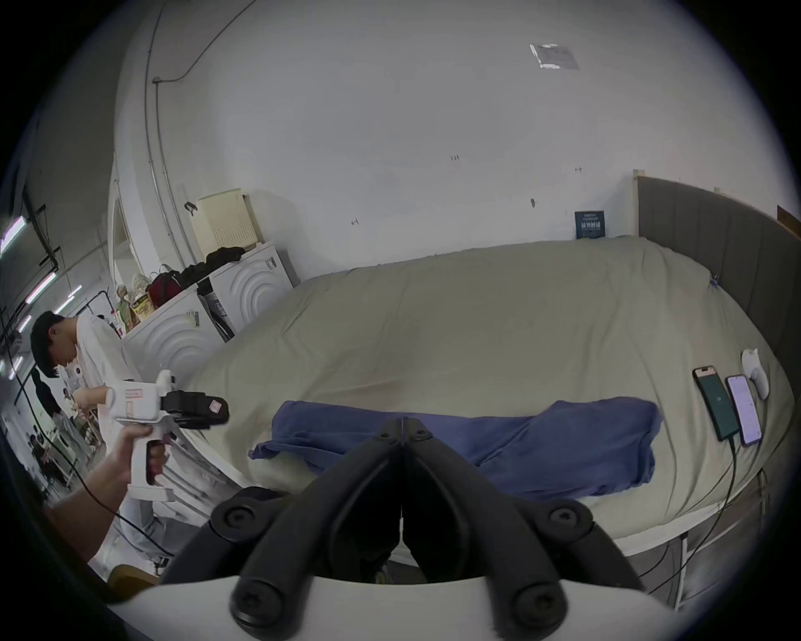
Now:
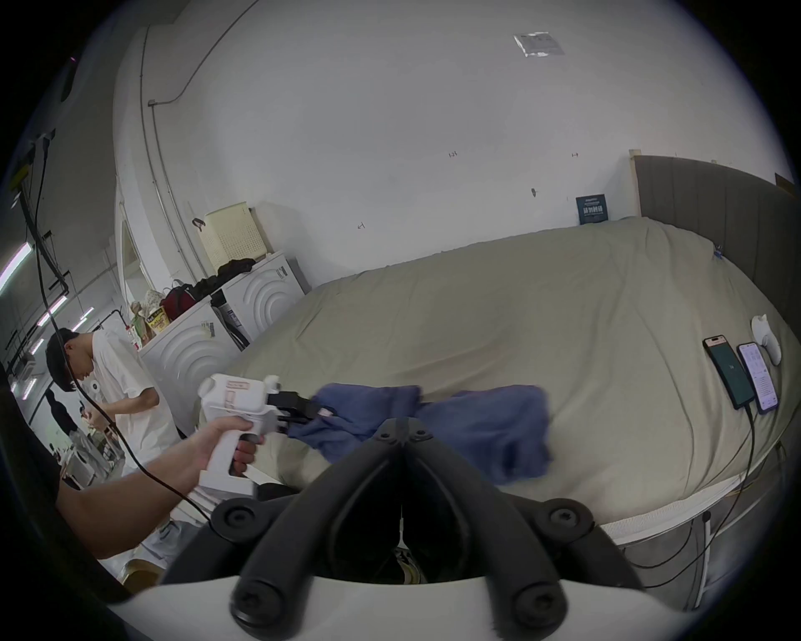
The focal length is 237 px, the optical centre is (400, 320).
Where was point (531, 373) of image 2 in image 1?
[520, 391]
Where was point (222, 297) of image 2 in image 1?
[209, 285]
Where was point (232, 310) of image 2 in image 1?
[219, 299]
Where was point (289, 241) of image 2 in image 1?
[281, 231]
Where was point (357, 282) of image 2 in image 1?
[346, 280]
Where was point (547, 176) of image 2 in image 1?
[547, 188]
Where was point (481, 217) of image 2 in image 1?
[477, 223]
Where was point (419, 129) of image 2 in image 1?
[423, 130]
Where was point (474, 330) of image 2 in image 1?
[464, 341]
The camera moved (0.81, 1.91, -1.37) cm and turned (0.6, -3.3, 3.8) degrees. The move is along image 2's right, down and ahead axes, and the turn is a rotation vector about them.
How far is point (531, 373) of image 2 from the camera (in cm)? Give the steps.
In image 1: (520, 391)
Lens distortion: too large to triangulate
Depth by eye ~ 35.8 cm
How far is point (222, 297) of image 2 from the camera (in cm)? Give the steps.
In image 1: (209, 285)
Lens distortion: too large to triangulate
Depth by eye ~ 108.6 cm
